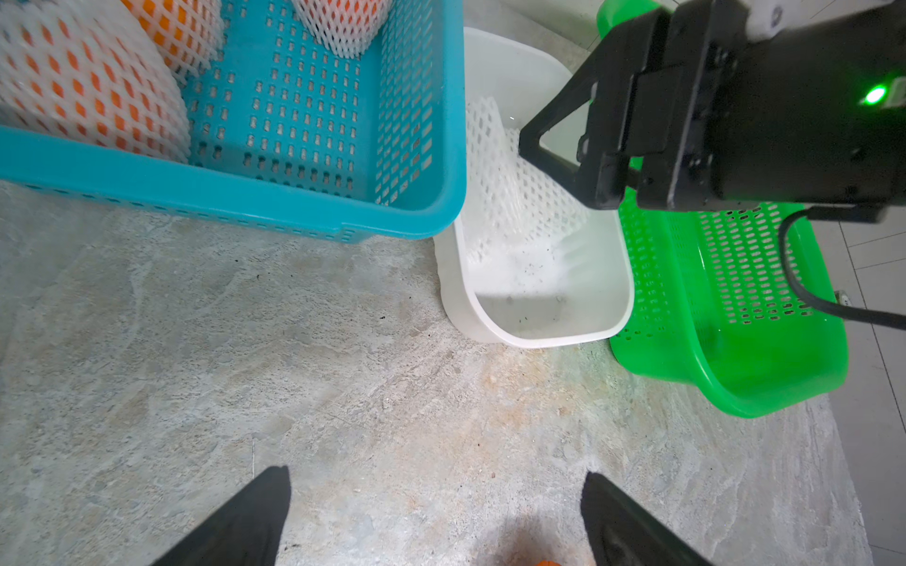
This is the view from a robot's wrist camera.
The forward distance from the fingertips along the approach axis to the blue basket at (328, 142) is 21.5 cm.
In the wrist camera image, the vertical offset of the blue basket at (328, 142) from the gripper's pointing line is 7.7 cm up.
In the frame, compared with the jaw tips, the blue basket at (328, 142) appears higher.
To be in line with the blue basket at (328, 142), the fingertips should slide 8.9 cm left.
